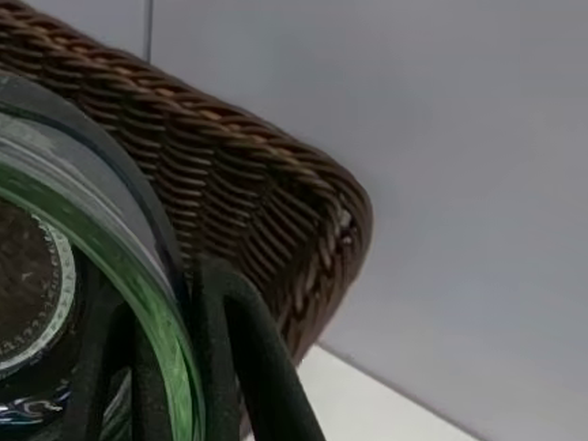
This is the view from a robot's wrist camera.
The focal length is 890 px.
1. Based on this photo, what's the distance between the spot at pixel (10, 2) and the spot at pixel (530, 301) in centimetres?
23.6 centimeters
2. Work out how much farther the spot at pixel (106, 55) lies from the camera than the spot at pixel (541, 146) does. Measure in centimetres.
5.1 centimeters
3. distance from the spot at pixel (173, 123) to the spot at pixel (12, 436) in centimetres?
23.6 centimeters
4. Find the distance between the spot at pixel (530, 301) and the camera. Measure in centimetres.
34.4 centimeters
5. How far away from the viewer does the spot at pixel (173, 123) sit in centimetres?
34.7 centimeters
